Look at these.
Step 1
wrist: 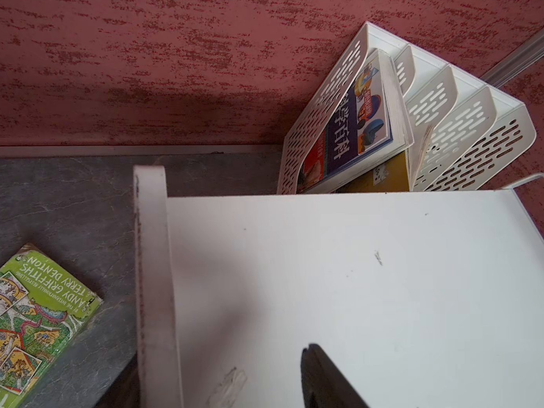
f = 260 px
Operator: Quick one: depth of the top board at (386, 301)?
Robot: About 0.148 m.
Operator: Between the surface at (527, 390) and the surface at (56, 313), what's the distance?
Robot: About 0.454 m.
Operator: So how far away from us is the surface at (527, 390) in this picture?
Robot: About 0.165 m.
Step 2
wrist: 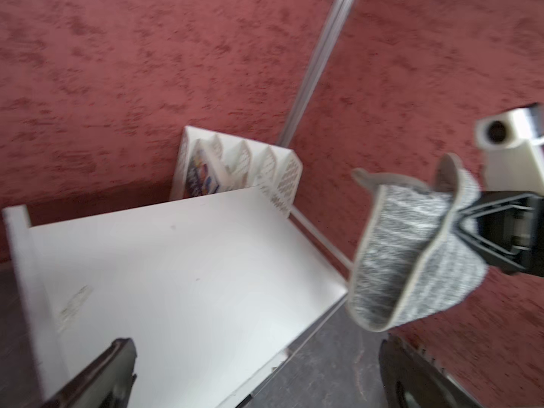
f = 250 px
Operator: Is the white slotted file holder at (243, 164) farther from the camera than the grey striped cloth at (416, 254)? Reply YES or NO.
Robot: YES.
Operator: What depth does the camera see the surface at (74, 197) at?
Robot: About 0.530 m.
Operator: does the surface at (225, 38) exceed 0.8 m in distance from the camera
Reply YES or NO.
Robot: NO.
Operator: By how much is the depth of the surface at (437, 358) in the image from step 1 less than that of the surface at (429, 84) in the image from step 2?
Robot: 0.521 m.
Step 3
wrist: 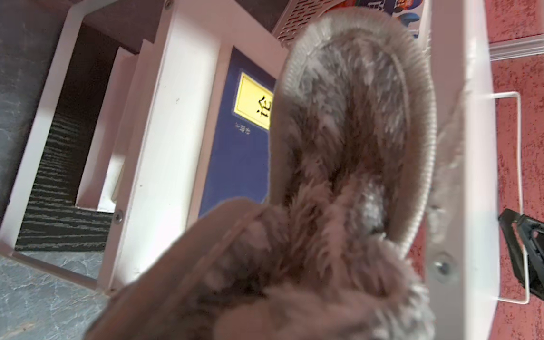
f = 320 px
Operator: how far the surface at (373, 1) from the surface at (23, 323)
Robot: About 0.575 m.
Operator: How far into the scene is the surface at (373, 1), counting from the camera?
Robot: About 0.507 m.
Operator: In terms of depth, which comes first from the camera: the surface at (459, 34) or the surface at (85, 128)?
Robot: The surface at (459, 34).
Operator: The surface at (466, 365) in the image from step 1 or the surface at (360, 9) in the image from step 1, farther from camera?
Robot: The surface at (360, 9) in the image from step 1.
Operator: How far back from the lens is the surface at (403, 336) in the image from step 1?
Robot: About 0.143 m.
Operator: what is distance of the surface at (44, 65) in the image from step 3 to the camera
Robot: About 0.316 m.
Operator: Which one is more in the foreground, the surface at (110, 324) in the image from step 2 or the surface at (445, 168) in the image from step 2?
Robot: The surface at (110, 324) in the image from step 2.
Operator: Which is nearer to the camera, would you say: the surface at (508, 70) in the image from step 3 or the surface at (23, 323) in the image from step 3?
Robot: The surface at (23, 323) in the image from step 3.
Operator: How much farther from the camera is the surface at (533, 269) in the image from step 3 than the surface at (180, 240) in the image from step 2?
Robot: 0.041 m.
